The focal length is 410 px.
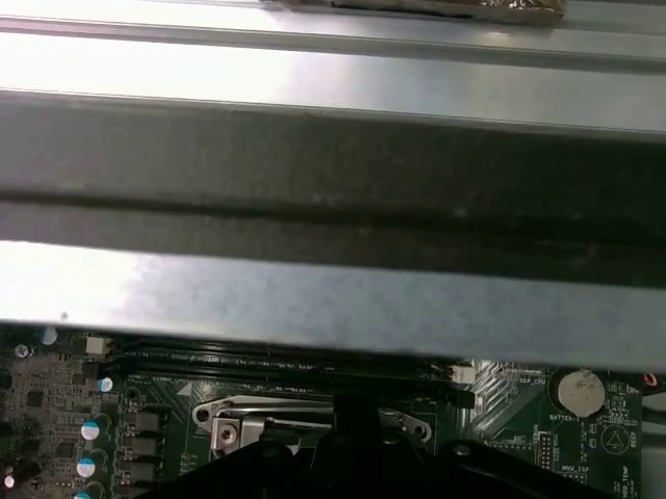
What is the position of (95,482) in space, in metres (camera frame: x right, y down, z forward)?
(-0.100, 0.098, 0.174)

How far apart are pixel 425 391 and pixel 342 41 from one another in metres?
0.178

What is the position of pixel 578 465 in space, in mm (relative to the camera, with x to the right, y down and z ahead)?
(107, 91, 176)

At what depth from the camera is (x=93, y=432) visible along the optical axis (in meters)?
0.169

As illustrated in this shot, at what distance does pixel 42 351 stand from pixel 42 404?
0.075 ft

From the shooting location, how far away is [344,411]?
0.454 feet

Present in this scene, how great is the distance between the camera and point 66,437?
17.7cm

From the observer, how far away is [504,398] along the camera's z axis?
7.01 inches

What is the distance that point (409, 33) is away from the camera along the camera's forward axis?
216 millimetres

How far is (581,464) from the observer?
0.176 meters

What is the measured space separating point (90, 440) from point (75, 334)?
4.6cm

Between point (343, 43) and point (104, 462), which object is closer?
point (104, 462)

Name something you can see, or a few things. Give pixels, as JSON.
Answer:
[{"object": "case wall", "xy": [333, 176]}]

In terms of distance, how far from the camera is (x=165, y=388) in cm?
17.9

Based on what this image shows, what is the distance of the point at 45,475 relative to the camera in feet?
0.578

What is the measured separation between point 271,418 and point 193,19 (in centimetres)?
20.4

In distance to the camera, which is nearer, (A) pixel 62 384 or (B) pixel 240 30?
(A) pixel 62 384

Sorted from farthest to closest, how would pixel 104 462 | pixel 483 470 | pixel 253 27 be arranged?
1. pixel 253 27
2. pixel 104 462
3. pixel 483 470
